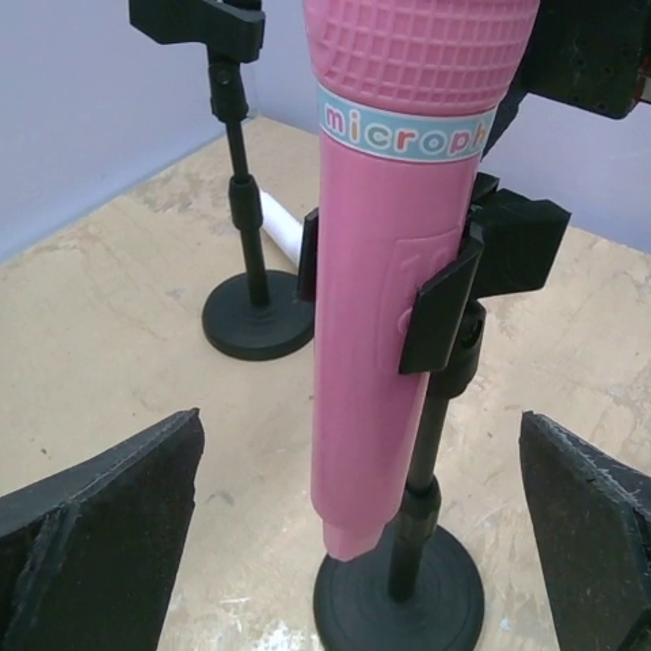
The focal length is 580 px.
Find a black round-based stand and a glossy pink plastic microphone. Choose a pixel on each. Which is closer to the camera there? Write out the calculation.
Black round-based stand: at (364, 623), depth ≈ 35.9 cm
Glossy pink plastic microphone: at (417, 60), depth ≈ 9.9 cm
Depths: 9.9 < 35.9
Closer: glossy pink plastic microphone
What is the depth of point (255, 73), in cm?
83.3
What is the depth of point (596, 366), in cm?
52.8
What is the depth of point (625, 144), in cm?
61.6
